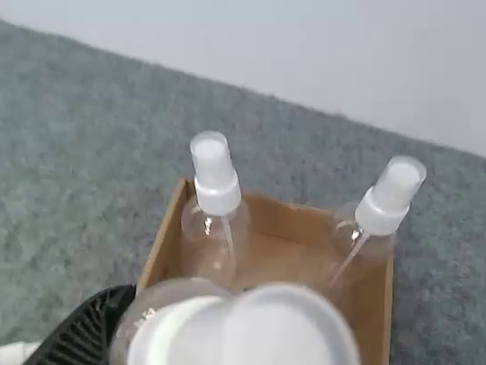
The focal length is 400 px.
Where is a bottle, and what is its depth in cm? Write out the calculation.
Position in the image: (214, 221)
Opposite edges: (185, 205), (248, 213)
Size in the image = sqrt((248 - 185)^2 + (213 - 205)^2) = 64 px
Physical size: about 3.9 cm
Depth = focal length * physical size / size in the image = 400 * 3.9 / 64 = 24.4 cm
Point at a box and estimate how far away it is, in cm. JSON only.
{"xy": [286, 232], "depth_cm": 33.1}
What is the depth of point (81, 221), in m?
0.340
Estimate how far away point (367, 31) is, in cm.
33.7
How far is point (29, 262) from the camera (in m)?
0.318
